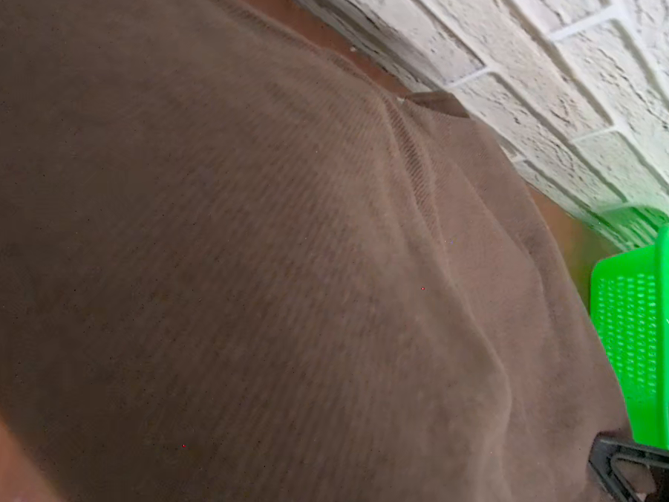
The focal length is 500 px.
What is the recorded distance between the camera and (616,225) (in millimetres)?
609

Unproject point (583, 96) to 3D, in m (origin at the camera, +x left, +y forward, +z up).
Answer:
(-0.203, 0.378, 0.117)

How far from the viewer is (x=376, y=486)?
0.262 feet

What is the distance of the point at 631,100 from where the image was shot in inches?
14.66

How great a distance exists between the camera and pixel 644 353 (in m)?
0.496

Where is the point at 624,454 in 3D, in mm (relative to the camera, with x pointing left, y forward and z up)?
(-191, 310, -125)

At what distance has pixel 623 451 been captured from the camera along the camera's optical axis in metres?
0.312

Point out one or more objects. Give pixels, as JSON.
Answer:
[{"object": "cloth", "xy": [165, 269]}]

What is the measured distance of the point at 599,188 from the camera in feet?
1.724

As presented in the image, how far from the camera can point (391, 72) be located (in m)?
0.391

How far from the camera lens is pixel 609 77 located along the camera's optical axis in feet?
1.153
